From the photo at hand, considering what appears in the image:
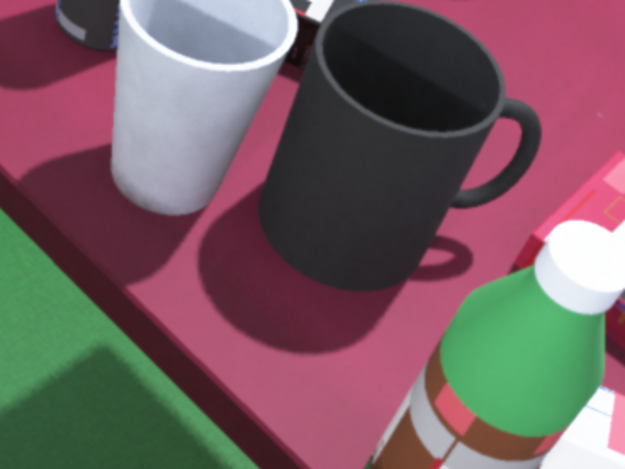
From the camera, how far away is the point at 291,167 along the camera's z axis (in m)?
0.579

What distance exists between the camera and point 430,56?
0.602m

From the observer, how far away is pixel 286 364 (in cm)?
56.9

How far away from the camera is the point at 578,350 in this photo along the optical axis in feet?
1.405

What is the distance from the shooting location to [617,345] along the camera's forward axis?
2.080 feet

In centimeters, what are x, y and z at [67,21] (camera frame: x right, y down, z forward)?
(-13.6, -11.8, 66.0)

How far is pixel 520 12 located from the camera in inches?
31.64

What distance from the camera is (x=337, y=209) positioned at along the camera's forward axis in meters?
0.569

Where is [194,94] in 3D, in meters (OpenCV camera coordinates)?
(-0.052, -0.062, 0.532)

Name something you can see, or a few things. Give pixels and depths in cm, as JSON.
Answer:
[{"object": "cup", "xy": [185, 99], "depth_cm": 53.6}]

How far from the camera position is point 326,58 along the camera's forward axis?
1.936ft
